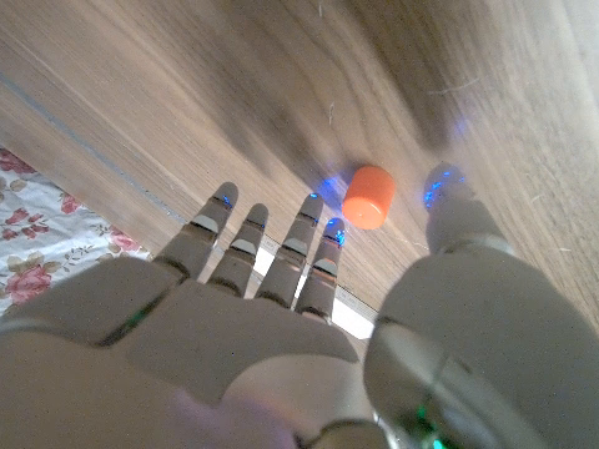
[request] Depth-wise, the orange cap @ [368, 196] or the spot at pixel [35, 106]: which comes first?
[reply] The orange cap @ [368, 196].
